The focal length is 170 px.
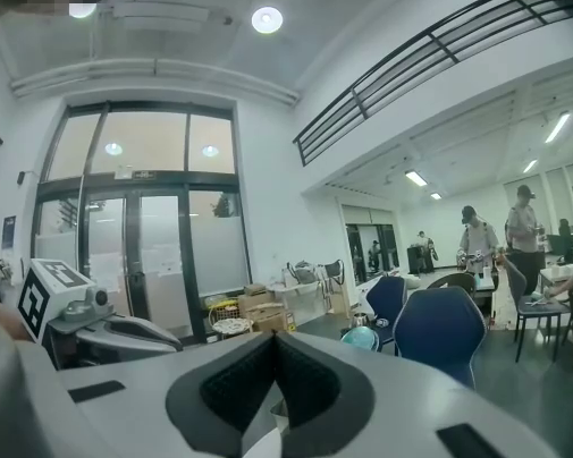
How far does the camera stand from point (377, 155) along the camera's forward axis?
2.94 meters

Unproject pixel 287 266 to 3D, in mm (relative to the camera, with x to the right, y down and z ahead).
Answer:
(21, 565, 2506)

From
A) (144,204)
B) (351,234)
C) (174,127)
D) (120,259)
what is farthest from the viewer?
(351,234)

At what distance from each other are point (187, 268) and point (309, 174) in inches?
114.23

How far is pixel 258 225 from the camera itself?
3.01 metres

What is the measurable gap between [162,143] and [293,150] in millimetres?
2778

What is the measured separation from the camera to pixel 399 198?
589.5 cm

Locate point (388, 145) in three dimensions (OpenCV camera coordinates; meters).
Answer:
(1.535, -1.268, 2.294)

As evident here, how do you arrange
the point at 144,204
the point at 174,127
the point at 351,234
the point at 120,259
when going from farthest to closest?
the point at 351,234
the point at 174,127
the point at 144,204
the point at 120,259

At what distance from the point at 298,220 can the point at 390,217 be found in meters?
5.26

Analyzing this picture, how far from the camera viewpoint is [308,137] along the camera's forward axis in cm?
363.9

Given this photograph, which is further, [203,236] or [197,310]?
[203,236]

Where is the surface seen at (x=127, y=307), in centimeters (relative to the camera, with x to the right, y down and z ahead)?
(-238.6, 114.7, 180.5)

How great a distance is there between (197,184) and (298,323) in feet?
10.29

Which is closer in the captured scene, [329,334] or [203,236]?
[329,334]

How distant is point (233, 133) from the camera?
3.52m

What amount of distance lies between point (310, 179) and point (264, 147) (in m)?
1.17

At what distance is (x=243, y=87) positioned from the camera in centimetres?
347.0

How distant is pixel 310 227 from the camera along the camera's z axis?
3.67m

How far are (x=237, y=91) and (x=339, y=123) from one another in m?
2.58

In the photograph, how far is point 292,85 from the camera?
148.01 inches

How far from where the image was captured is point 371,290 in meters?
1.50

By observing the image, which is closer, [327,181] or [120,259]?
[120,259]
